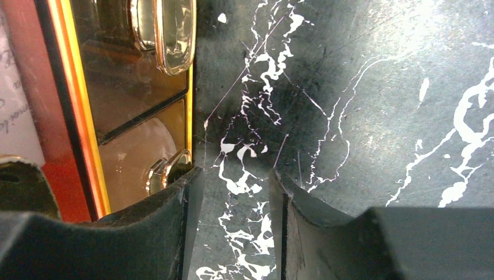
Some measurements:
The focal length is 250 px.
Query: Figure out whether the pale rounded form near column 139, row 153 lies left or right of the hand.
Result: Left.
